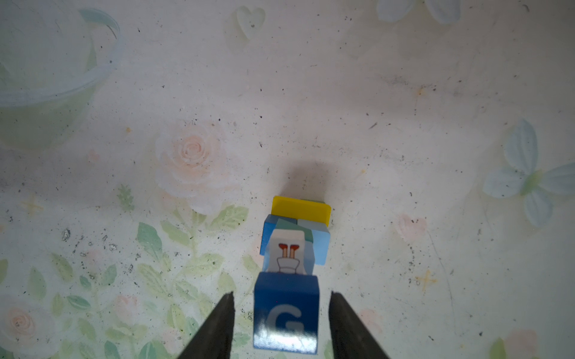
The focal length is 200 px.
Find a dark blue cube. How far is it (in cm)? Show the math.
Location: (286, 294)
Edges: (254, 311), (318, 314)
Apparent span = √((318 - 254)² + (314 - 311)²) = 64 px
Physical span ≈ 2.8 cm
Distance from the camera = focal length · physical span / apparent span = 200 · 2.8 / 64 = 8.8 cm
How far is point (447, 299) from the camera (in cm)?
25.1
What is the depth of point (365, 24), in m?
0.22
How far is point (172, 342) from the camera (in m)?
0.29
